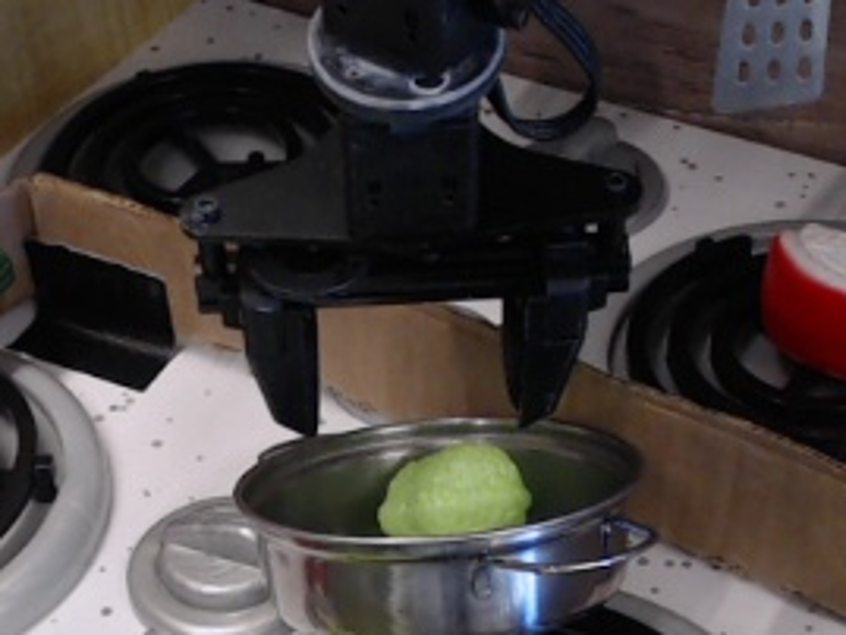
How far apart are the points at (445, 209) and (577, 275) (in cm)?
3.8
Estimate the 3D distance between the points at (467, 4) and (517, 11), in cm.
1.0
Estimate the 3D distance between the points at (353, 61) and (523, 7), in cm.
3.6
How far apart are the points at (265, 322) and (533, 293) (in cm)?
6.1
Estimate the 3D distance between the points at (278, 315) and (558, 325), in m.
0.065
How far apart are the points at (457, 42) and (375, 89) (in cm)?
1.9
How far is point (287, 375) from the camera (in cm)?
45.1
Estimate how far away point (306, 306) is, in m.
0.438
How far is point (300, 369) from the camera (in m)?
0.449
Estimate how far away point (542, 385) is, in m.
0.459
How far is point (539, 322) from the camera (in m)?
0.439
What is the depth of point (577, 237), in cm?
43.4
